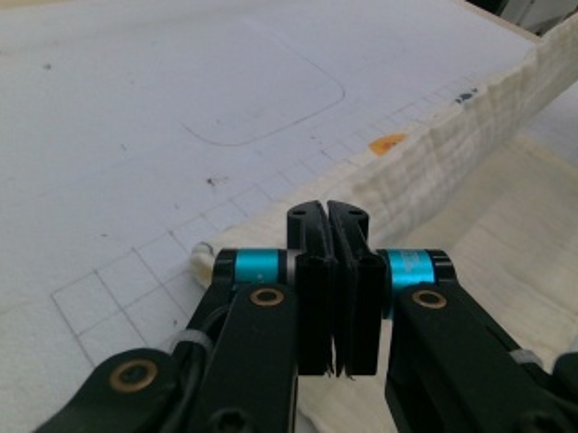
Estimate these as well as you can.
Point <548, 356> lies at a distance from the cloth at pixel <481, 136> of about 11.8 cm.
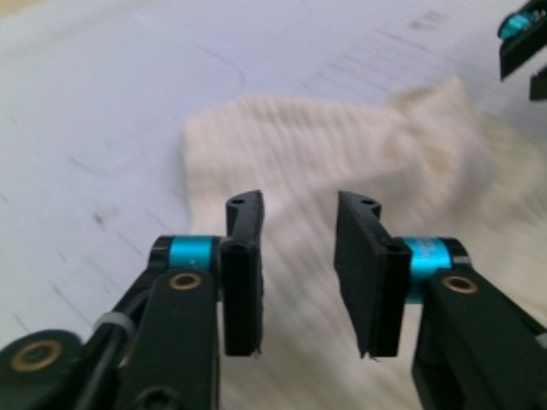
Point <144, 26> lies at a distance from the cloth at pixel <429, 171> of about 27.3 cm.
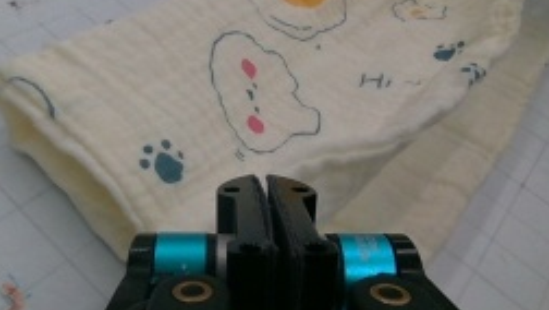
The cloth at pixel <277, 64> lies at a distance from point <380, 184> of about 6.9 cm.
